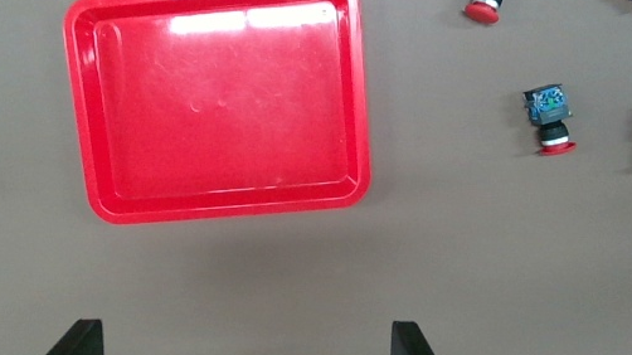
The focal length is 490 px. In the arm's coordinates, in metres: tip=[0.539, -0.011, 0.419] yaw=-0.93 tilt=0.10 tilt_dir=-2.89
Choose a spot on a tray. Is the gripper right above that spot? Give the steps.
Tray: pixel (218, 92)
Spot straight below the gripper: (284, 136)
Gap right in the picture ≈ -0.076 m
Gap up in the picture ≈ 0.053 m
Picture right, in the arm's axes = (cos(yaw), sin(yaw)) = (cos(-0.93), sin(-0.93)) = (0.598, -0.802)
Picture up, in the arm's axes = (-sin(yaw), cos(yaw)) = (0.802, 0.598)
Move = gap right × picture right + gap up × picture up = -0.076 × (0.598, -0.802) + 0.053 × (0.802, 0.598) = (-0.003, 0.093) m
Goal = tip + move = (0.539, -0.011) + (-0.003, 0.093) = (0.536, 0.082) m
Distance to move = √((-0.003)² + 0.093²) = 0.093 m
Lined up (within 0.02 m)? 0.093 ≥ 0.02, so no
